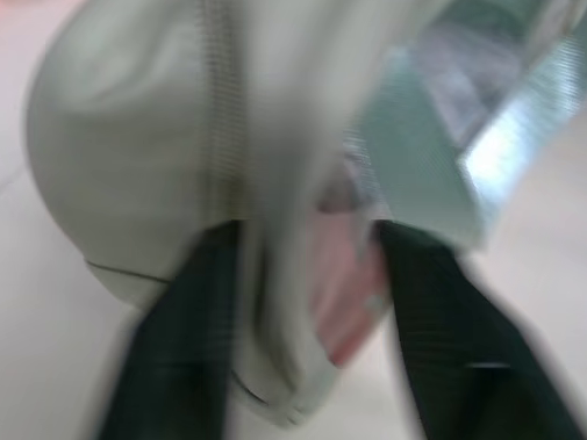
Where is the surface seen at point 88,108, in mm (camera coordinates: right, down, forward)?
(-43, -23, 93)

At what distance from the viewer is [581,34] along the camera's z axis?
0.609 ft

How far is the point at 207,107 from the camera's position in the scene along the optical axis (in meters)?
0.09

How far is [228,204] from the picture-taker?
0.10 m

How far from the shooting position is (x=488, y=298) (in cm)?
7.7

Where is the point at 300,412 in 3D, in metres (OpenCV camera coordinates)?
(0.002, 0.066, 0.158)

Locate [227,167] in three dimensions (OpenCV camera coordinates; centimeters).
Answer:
(-1.4, -1.1, 9.5)

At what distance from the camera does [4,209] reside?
0.817 feet

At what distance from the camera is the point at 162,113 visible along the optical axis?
0.09m

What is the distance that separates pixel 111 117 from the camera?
0.09 m

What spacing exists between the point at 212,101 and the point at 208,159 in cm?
1.3

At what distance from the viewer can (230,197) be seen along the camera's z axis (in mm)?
99

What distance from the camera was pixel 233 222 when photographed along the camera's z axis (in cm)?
9.8

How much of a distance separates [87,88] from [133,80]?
0.01m
